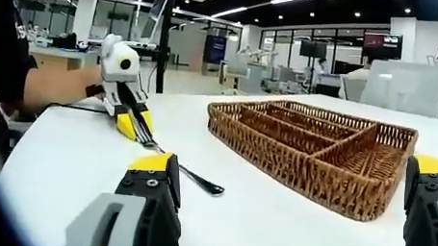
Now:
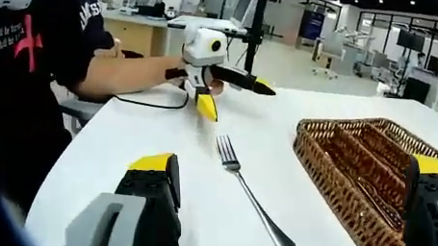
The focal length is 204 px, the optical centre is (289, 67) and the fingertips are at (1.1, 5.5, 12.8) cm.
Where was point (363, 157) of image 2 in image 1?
[269, 123]
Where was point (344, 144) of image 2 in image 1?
[251, 120]
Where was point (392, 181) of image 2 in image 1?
[297, 132]
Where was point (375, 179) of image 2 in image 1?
[284, 136]
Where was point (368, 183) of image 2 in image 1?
[279, 141]
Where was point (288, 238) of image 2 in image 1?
[215, 185]
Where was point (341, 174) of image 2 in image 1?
[257, 133]
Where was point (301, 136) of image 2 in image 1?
[213, 115]
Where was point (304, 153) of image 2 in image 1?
[218, 127]
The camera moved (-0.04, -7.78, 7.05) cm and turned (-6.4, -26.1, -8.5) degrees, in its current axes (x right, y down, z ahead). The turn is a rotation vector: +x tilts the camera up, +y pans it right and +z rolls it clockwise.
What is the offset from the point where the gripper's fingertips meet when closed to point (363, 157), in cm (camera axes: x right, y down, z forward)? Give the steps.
Match in image 1: (269, 123)
Lens distortion: too large to triangulate
Depth ~ 29.4 cm
Right of the camera ~ 12.1 cm
Down from the camera ~ 14.7 cm
From the fingertips = (right, down, depth) - fingertips = (12.1, 14.7, 29.4) - (1.1, 5.5, 12.8) = (11.0, 9.2, 16.6) cm
Between the fingers? no
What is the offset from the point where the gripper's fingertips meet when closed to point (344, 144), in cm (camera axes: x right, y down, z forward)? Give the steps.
Match in image 1: (251, 120)
Lens distortion: too large to triangulate
Depth ~ 34.3 cm
Right of the camera ~ 10.0 cm
Down from the camera ~ 14.1 cm
From the fingertips = (right, down, depth) - fingertips = (10.0, 14.1, 34.3) - (1.1, 5.5, 12.8) = (8.9, 8.6, 21.5) cm
Between the fingers? no
